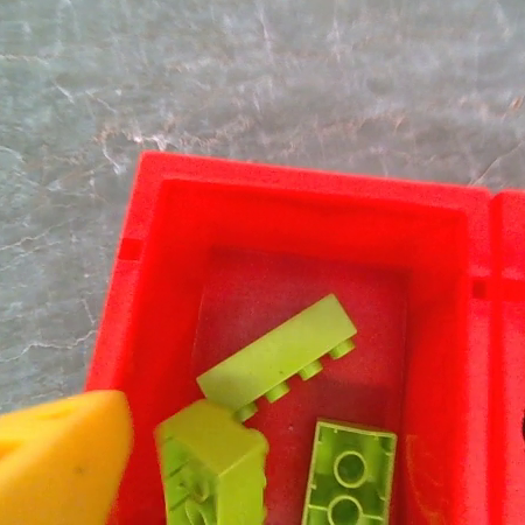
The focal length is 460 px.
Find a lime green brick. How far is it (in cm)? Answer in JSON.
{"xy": [349, 487], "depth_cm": 17.5}
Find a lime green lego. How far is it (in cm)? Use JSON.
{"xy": [211, 457], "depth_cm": 14.3}
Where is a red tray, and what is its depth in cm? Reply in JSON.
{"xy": [232, 245], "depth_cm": 21.9}
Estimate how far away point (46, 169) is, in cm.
23.5
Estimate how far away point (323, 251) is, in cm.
21.1
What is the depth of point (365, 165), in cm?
24.1
